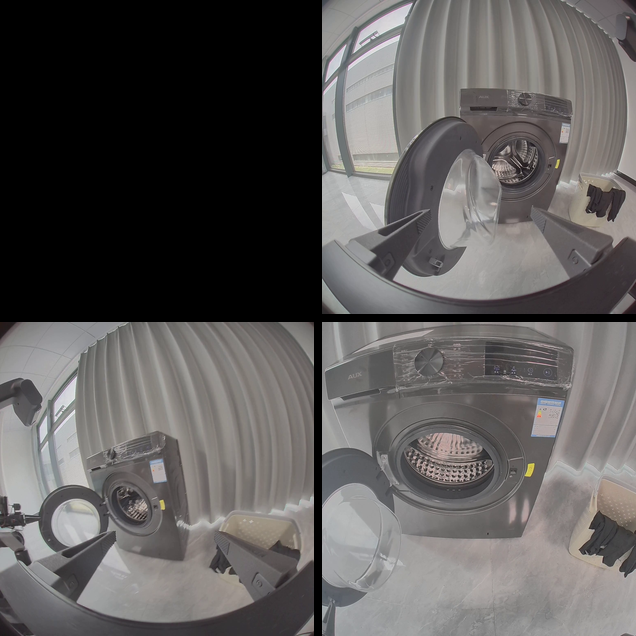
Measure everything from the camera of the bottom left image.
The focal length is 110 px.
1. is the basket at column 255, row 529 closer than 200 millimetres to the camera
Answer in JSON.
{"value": false}
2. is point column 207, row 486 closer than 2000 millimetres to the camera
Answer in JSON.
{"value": true}
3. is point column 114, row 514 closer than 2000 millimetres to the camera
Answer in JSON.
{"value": true}
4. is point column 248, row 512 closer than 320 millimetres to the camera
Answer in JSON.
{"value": false}
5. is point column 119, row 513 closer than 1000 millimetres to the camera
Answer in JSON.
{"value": true}
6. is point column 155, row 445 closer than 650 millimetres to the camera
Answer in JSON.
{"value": true}
